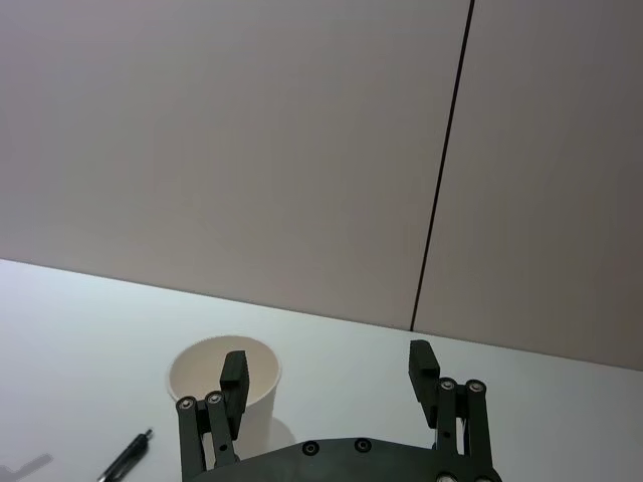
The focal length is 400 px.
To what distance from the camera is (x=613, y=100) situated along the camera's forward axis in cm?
39.0

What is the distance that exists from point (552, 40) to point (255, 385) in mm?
437

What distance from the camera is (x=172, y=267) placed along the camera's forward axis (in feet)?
2.156

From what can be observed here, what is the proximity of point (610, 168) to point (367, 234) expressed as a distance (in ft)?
0.918

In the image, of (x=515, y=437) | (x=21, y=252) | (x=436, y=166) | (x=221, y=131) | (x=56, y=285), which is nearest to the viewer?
(x=515, y=437)

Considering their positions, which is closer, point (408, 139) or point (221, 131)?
point (408, 139)

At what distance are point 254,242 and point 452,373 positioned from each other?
0.323m

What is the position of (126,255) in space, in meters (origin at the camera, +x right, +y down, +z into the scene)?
(-0.327, 0.024, 0.675)

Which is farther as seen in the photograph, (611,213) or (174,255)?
(174,255)

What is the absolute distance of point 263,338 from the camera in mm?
532

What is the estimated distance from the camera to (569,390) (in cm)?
46.0

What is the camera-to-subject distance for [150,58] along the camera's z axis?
508 millimetres

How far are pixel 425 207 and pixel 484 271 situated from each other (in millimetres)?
116

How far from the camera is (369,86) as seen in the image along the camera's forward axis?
451 mm

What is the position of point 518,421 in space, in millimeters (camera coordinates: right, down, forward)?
(217, 194, 422)

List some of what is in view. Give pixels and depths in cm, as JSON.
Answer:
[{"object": "cup", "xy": [196, 377], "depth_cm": 34.7}, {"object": "black pen", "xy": [126, 457], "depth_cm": 36.9}]

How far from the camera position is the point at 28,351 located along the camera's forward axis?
0.494m

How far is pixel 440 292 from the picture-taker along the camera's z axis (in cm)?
54.2
